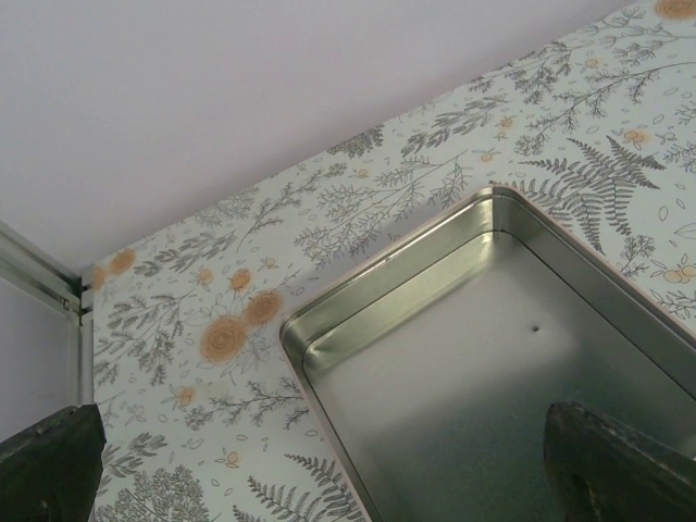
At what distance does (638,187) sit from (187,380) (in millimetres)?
363

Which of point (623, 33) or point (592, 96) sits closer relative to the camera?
point (592, 96)

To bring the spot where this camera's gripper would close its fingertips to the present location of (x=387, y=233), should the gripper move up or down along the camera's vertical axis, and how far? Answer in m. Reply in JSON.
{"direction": "up", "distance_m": 0.057}

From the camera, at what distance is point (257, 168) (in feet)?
1.53

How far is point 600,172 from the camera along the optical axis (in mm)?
365

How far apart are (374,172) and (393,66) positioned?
10.2 cm

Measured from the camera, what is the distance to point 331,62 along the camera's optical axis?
0.41m

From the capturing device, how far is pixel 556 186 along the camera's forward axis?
369 millimetres

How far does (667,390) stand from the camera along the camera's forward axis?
0.27 metres

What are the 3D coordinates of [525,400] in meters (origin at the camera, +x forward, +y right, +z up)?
(0.294, 0.107, -0.085)

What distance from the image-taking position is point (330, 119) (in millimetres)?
454

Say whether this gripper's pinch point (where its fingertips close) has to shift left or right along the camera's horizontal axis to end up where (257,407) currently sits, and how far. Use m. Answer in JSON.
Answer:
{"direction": "left", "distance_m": 0.060}

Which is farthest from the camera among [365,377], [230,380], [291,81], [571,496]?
[291,81]

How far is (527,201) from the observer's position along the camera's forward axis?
0.30 metres

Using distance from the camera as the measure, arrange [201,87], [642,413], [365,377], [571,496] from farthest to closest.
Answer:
[201,87], [365,377], [642,413], [571,496]

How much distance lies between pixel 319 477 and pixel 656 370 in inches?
8.20

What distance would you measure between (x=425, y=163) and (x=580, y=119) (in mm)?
127

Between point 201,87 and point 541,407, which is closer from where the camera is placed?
point 541,407

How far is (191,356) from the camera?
371 mm

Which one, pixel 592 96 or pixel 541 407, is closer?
pixel 541 407

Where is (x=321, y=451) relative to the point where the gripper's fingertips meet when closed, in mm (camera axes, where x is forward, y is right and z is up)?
(211, -12, -90)

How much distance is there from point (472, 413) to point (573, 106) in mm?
273

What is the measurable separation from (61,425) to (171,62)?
0.35 m

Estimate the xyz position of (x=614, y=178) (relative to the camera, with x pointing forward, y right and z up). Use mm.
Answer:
(359, 195, 60)

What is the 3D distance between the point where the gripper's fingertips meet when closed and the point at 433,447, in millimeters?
221

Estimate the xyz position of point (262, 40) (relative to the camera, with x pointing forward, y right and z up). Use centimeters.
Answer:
(37.7, -7.0, 17.9)

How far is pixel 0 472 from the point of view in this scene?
6.1 centimetres
